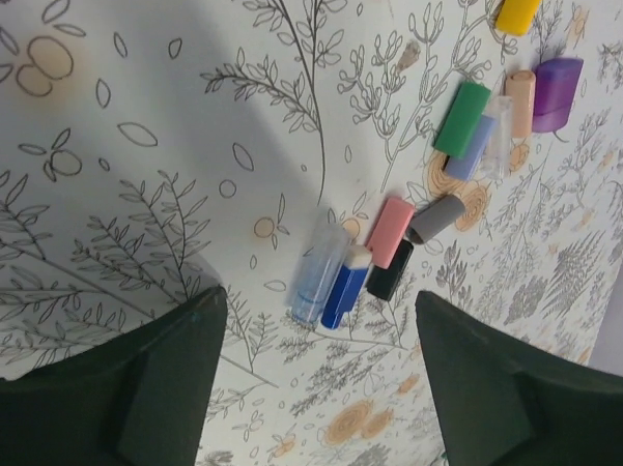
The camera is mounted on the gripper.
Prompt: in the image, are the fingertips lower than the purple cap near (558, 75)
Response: yep

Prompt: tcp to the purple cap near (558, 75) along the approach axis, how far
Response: 10.2 cm

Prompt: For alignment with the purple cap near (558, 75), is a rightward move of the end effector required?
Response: yep

